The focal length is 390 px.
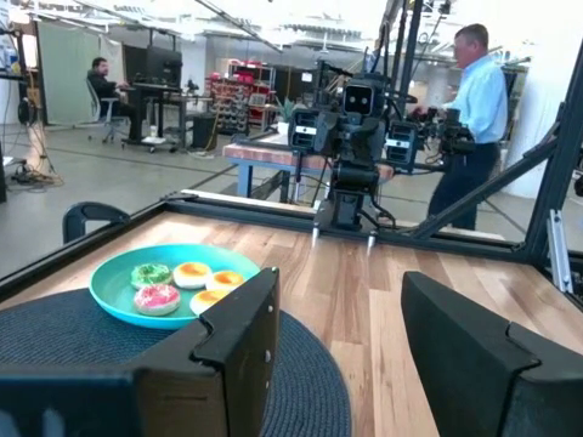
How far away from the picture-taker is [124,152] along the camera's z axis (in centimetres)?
482.3

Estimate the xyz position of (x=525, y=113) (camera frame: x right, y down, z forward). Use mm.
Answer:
(2217, -997, 3596)

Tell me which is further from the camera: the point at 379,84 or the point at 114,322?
the point at 379,84

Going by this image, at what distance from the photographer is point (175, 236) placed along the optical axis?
0.70m

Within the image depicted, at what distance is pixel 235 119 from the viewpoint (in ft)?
14.99

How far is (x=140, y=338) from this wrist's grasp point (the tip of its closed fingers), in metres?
0.36

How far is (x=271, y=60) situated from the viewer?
14.402 ft

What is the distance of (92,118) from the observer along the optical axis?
15.638 ft

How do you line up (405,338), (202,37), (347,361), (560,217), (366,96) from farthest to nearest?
1. (202,37)
2. (560,217)
3. (366,96)
4. (405,338)
5. (347,361)

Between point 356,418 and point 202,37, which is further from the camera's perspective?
point 202,37

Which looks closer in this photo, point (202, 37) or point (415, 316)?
point (415, 316)

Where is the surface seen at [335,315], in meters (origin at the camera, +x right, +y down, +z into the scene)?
(0.057, 0.123, 0.497)

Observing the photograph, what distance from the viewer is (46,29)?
4.24 metres

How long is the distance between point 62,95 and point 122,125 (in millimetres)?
835

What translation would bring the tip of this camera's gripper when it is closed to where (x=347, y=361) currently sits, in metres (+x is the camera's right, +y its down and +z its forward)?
(0.044, 0.131, 0.302)

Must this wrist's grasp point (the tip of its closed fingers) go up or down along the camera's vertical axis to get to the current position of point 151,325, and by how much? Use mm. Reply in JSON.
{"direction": "down", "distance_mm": 89}

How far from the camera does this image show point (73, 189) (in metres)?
3.69

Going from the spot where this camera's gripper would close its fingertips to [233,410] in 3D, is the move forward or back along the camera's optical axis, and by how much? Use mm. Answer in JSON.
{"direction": "back", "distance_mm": 48}

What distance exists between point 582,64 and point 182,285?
0.72 m

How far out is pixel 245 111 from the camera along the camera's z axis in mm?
4505

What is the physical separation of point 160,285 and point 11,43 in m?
4.63

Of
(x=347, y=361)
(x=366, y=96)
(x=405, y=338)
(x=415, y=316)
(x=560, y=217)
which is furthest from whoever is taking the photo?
(x=560, y=217)

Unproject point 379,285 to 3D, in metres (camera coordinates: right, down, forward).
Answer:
(0.134, 0.103, 0.592)

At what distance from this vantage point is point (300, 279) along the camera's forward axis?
1.918 feet

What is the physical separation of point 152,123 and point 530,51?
13.836 feet

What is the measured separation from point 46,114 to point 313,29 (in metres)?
2.98

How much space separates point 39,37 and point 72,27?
46.1cm
